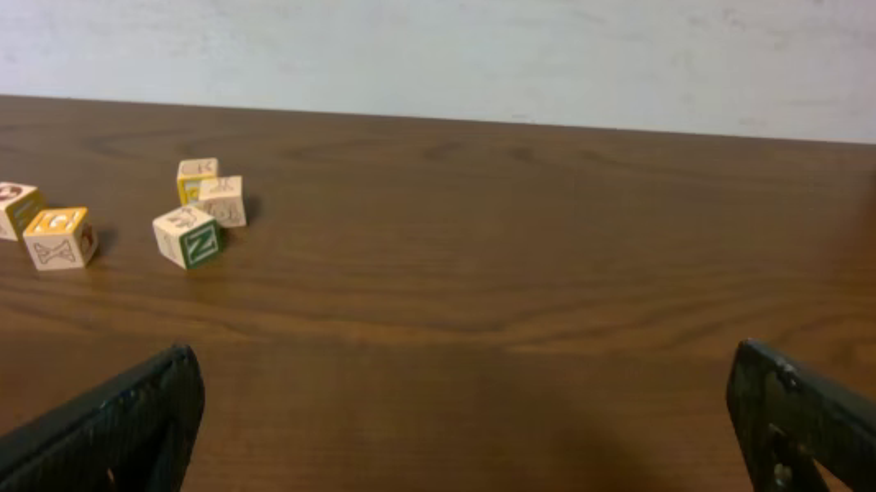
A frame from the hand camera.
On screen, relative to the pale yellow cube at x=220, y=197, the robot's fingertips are lower.
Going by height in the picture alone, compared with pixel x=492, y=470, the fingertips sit higher.
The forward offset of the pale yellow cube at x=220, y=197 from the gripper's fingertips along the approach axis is 28.1 centimetres.
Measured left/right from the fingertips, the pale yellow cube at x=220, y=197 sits 17.4 centimetres to the left.
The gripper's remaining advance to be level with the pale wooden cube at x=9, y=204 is 25.2 centimetres.
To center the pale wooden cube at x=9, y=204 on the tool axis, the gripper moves 30.8 centimetres to the left and 8.5 centimetres down.
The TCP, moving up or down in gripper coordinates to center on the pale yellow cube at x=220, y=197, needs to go 9.3 centimetres down.
